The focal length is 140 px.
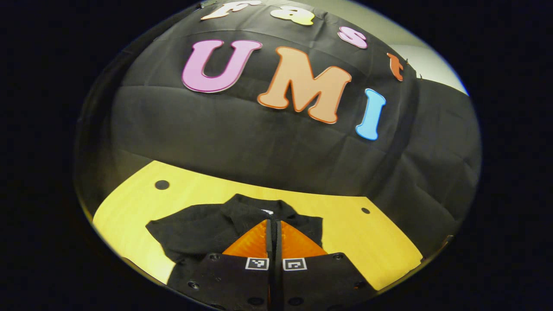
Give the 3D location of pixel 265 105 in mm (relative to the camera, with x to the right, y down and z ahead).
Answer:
(-38, -203, 446)

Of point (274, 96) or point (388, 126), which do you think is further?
point (388, 126)

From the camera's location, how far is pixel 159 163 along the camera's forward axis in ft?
1.314

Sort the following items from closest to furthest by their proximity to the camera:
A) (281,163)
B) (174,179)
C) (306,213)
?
1. (174,179)
2. (306,213)
3. (281,163)

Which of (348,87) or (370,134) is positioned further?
(370,134)

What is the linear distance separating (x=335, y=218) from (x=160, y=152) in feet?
2.502

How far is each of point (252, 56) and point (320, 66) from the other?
10.51 inches

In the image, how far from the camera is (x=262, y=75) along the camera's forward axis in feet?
1.332

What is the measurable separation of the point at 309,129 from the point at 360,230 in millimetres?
495

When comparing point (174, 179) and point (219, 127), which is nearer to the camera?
point (174, 179)

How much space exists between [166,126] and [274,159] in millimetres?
462

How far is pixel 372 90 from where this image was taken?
47.9 centimetres

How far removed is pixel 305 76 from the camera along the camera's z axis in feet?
1.374

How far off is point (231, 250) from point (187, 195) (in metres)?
0.327

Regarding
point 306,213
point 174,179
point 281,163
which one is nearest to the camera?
point 174,179

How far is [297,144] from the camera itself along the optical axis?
0.519m

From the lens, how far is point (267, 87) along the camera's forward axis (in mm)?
424

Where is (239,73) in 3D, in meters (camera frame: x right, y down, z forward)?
(-0.130, -0.339, 0.391)

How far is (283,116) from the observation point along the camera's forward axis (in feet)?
1.541

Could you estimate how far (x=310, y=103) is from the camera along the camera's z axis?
466mm

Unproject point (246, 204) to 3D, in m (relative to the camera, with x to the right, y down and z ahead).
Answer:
(-0.085, 0.157, 0.372)

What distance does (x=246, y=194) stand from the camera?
44.5 centimetres

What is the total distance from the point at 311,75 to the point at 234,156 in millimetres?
455
